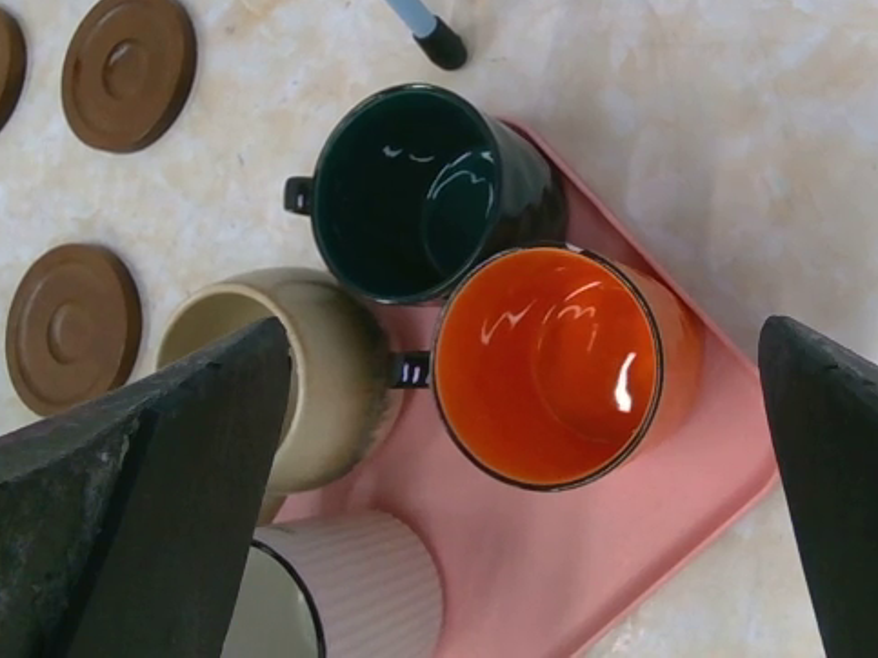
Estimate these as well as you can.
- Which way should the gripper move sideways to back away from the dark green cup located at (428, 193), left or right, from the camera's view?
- right
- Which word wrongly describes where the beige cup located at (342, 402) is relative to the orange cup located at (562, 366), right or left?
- right
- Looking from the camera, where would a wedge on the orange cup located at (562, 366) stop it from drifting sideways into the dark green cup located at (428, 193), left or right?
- left
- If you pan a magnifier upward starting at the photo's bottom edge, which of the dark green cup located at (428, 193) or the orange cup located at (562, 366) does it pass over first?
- the orange cup
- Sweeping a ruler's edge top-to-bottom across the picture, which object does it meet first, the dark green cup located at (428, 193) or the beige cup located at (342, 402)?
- the dark green cup
